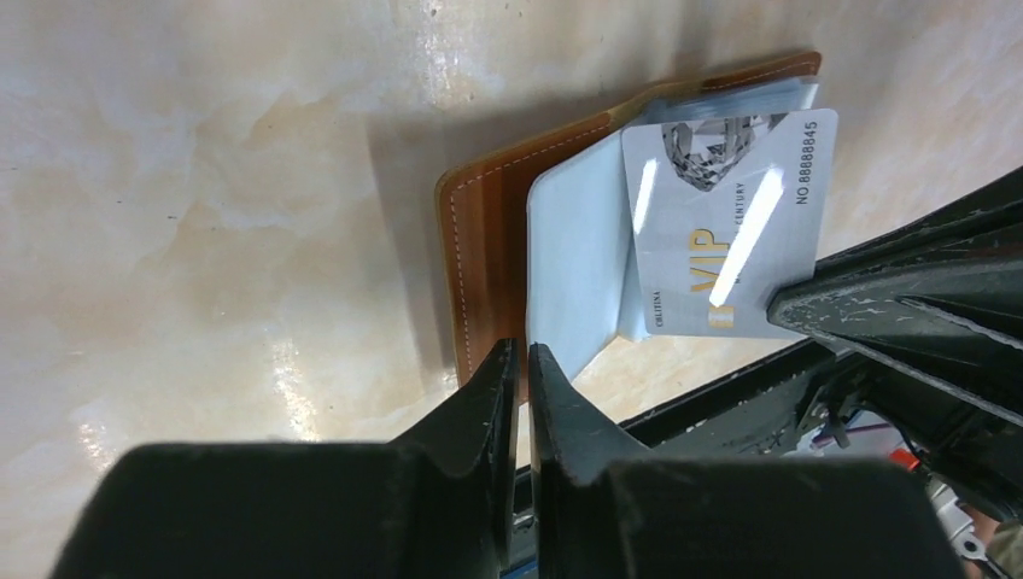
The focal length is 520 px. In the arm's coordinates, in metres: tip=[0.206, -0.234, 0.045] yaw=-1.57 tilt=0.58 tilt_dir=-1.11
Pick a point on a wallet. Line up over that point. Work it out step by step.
Wallet: pixel (484, 187)
Spot straight below the gripper: (474, 303)
Gap right in the picture ~ 0.005 m
Gap up in the picture ~ 0.040 m
Picture right, in the arm's axes = (cos(yaw), sin(yaw)) = (cos(-1.57), sin(-1.57)) = (0.001, -1.000)
Picture up, in the arm's axes = (-sin(yaw), cos(yaw)) = (1.000, 0.001)
Move = gap right * picture right + gap up * picture up = 0.005 * (0.001, -1.000) + 0.040 * (1.000, 0.001) = (0.040, -0.005) m
New position = tip + move = (0.206, -0.234) + (0.040, -0.005) = (0.246, -0.239) m
Length of the move = sqrt(0.040**2 + (-0.005)**2) = 0.040 m
Already lined up (within 0.02 m)? 0.040 >= 0.02, so no
